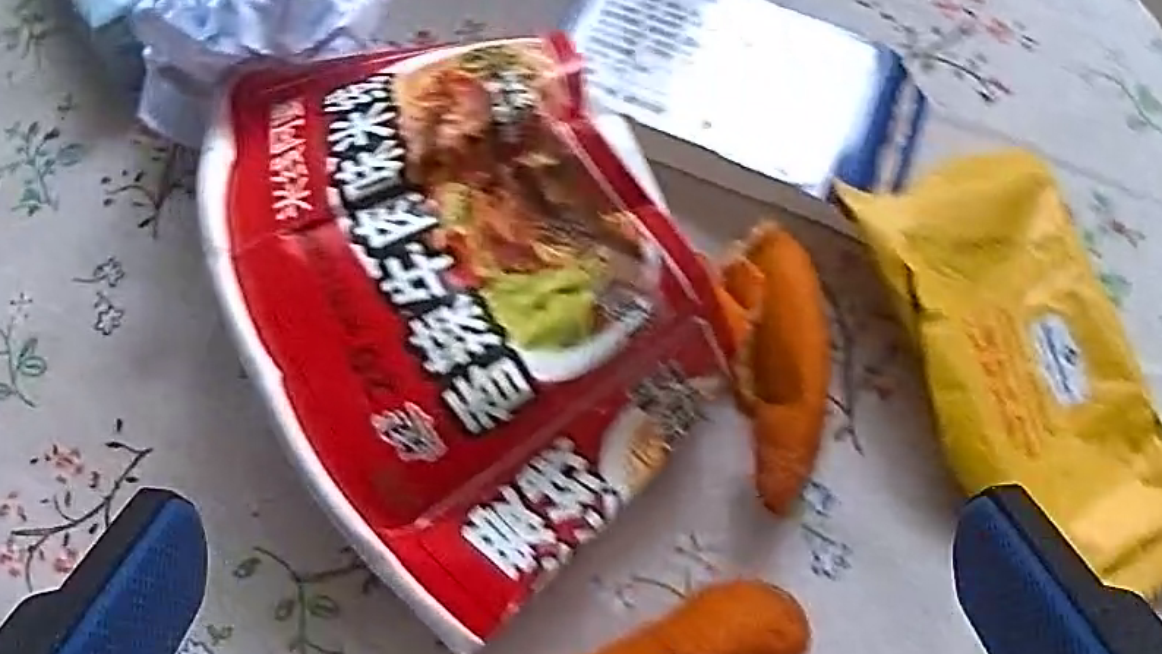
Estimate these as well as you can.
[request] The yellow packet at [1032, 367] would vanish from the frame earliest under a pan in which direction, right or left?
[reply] left
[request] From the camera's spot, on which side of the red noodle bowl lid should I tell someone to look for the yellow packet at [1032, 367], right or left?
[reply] right
